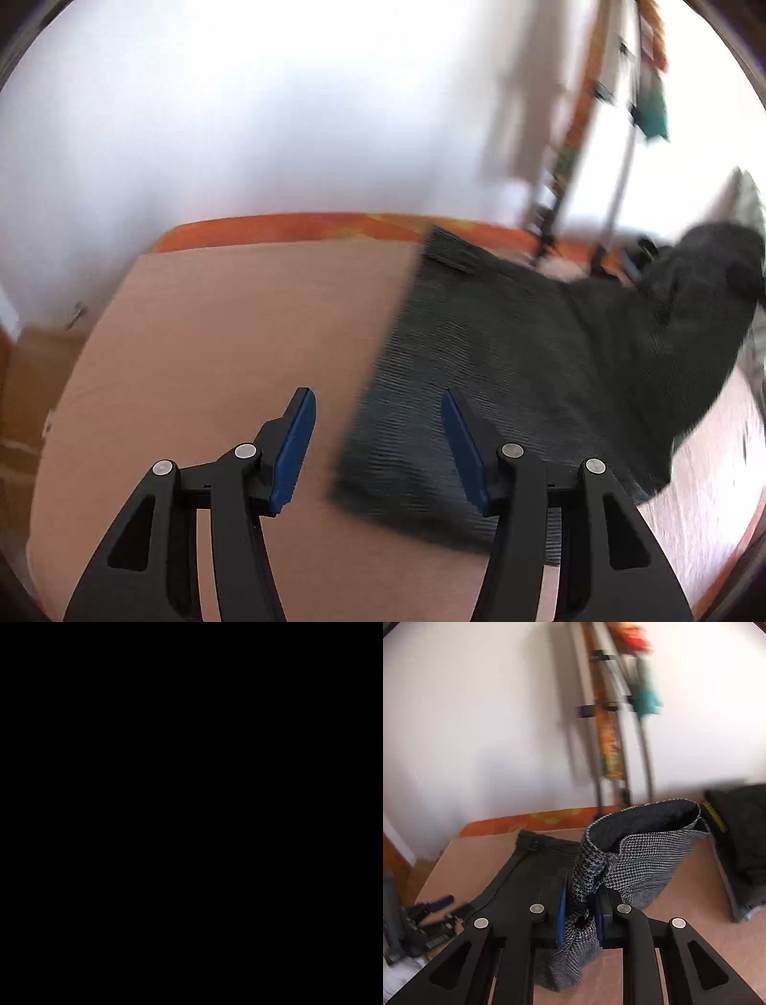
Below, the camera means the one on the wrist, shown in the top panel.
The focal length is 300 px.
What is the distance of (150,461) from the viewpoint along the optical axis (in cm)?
14.8

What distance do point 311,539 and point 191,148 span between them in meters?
0.468

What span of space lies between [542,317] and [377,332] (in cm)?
15.2

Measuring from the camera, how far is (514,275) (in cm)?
26.9

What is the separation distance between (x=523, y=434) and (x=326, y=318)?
184mm

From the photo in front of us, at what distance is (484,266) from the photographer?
0.893 feet

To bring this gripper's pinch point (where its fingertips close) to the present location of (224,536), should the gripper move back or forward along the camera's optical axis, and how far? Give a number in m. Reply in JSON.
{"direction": "back", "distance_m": 0.087}

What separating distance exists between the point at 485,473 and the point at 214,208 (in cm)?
47.1

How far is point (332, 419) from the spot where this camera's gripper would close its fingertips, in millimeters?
76

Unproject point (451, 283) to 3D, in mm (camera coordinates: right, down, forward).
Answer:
(67, -31, 259)

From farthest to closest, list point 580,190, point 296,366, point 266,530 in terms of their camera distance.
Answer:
point 580,190
point 296,366
point 266,530

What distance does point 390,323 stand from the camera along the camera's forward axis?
0.848 feet

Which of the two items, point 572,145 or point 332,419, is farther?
point 572,145

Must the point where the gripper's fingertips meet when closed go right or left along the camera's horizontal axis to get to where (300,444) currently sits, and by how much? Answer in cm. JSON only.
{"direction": "left", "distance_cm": 2.5}

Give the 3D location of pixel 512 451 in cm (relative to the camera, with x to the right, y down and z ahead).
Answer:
(3.9, 3.8, 7.2)

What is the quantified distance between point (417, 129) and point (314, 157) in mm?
141

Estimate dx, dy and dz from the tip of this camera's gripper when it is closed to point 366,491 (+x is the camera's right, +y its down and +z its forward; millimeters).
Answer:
(-5, 65, 18)

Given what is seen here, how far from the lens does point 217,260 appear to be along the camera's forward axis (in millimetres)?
311

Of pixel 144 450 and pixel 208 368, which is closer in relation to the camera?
pixel 144 450

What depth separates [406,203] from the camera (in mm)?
402

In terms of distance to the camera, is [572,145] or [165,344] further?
[572,145]

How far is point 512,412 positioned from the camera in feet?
0.595

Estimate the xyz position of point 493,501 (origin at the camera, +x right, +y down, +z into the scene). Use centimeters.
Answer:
(3.0, 4.7, 6.1)

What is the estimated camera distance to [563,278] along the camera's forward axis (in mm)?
338

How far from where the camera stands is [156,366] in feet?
0.668

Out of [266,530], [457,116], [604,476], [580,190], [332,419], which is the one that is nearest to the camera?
[604,476]

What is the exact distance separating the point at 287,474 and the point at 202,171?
43.4 cm
